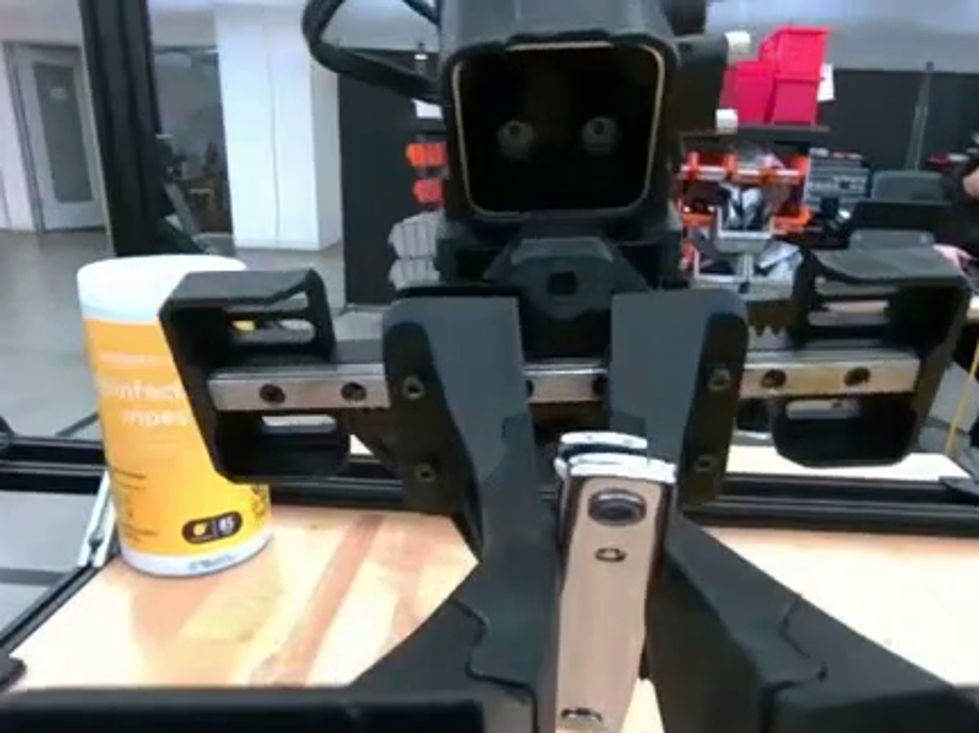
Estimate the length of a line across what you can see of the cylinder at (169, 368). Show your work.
Real span ≈ 22.0 cm
Endpoints: (157, 256), (193, 575)
Span in pixels = sqrt((193 - 157)^2 + (575 - 256)^2) = 321 px
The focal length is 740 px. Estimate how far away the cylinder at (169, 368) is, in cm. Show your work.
Depth = focal length * real span / span in pixels = 740 * 22.0 / 321 = 50.7 cm
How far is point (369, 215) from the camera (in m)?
4.100
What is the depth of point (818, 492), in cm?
64.4
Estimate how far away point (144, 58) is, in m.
0.524
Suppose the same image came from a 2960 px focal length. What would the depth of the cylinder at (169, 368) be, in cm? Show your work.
Depth = focal length * real span / span in pixels = 2960 * 22.0 / 321 = 202.9 cm
